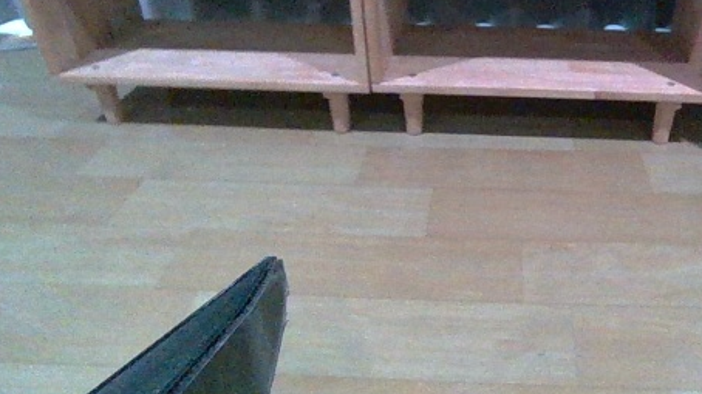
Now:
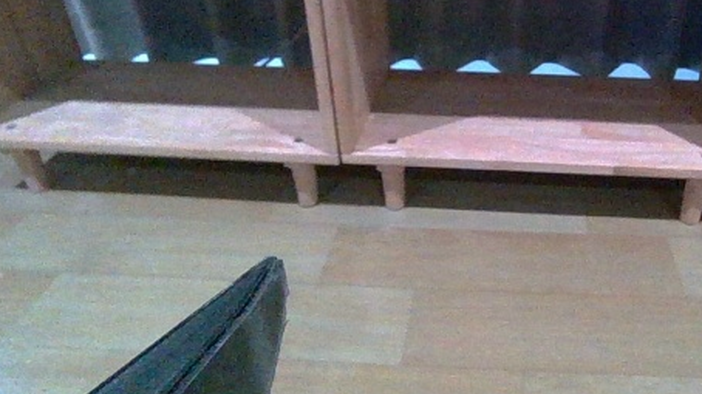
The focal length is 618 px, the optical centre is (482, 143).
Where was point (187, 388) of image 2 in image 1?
on the gripper
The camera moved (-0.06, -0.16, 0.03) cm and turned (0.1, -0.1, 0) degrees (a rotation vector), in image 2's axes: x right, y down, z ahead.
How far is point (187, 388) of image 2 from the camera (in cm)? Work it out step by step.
Match in image 1: it moves with the camera, so can't triangulate
Depth ≈ 7.3 cm
